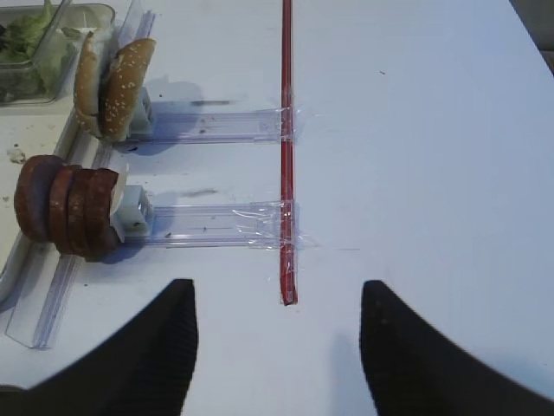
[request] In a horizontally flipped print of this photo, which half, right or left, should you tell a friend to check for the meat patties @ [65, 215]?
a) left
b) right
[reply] b) right
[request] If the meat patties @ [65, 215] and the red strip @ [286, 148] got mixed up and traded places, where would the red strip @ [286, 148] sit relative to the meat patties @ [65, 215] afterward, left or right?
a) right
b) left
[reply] b) left
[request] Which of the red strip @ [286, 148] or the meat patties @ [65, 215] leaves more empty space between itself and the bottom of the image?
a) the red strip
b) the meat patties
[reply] a) the red strip
